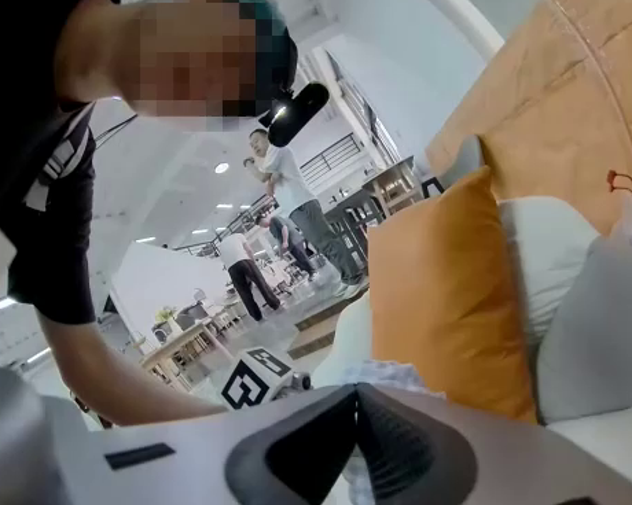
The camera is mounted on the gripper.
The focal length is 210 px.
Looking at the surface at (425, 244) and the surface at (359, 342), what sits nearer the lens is the surface at (425, 244).
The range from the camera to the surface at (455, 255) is 12.5 inches.
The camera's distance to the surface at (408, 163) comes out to 72.7 inches.
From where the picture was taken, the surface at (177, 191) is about 233.7 inches away.
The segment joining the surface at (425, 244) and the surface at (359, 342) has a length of 16.0 inches.
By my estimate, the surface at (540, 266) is 9.6 inches from the camera.
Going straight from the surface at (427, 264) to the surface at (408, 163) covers 73.8 inches.
